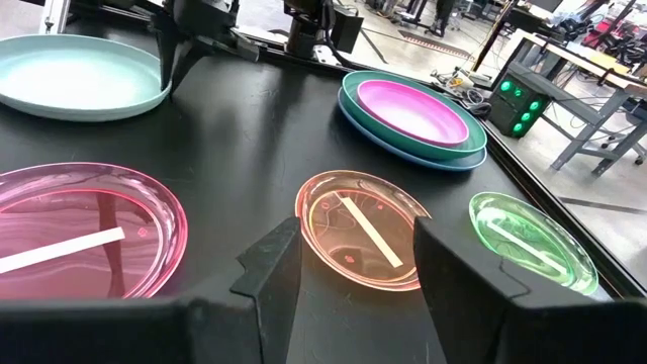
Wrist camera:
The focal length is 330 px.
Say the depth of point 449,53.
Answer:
484.4 cm.
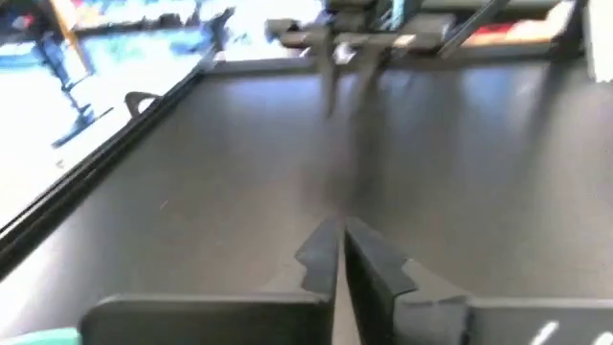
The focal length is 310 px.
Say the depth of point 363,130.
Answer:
42.7 cm.
